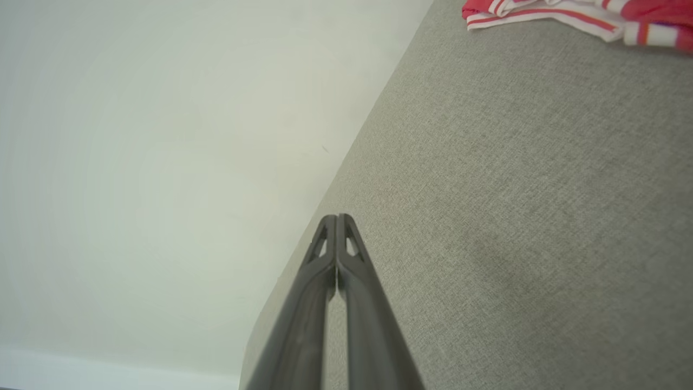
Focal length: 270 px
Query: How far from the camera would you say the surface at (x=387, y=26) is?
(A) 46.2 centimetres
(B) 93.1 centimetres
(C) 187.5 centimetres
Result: A
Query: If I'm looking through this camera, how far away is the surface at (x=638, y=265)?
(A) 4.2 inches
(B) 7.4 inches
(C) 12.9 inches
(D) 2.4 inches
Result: A
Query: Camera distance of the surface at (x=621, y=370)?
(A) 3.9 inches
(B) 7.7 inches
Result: A
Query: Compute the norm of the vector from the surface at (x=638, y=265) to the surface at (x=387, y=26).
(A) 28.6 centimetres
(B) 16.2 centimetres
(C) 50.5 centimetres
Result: C
